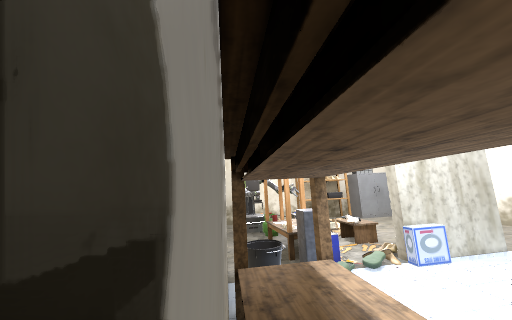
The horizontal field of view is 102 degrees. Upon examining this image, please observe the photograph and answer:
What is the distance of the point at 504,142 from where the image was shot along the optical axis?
0.370 meters

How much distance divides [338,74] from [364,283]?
909mm

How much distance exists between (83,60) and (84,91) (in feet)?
0.077

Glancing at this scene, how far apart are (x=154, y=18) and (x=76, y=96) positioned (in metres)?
0.256

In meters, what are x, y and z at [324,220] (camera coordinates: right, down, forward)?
(0.384, 0.339, 1.161)

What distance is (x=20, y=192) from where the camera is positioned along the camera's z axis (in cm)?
10.7

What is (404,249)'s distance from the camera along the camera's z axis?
68.22 inches

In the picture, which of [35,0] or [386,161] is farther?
[386,161]

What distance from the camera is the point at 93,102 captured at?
0.554 feet

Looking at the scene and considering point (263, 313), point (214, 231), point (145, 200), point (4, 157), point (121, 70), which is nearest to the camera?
point (214, 231)

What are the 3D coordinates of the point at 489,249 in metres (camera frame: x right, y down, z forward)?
(2.035, 0.780, 1.807)

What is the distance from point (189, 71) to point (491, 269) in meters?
2.355

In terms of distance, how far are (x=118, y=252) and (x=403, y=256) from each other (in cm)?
218.9

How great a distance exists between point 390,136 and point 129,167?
0.328m

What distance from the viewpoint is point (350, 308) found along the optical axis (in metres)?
0.662

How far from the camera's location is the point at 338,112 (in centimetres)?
18.1

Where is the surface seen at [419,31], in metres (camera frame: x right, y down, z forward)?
(0.071, -0.055, 0.089)

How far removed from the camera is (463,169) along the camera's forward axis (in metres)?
1.900

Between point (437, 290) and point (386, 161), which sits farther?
point (437, 290)

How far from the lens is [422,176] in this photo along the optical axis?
1.829 meters

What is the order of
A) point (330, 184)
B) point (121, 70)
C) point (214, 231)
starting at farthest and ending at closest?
1. point (330, 184)
2. point (121, 70)
3. point (214, 231)

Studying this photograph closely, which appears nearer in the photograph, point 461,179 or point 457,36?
point 457,36

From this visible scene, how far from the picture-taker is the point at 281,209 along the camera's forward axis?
107.37 inches
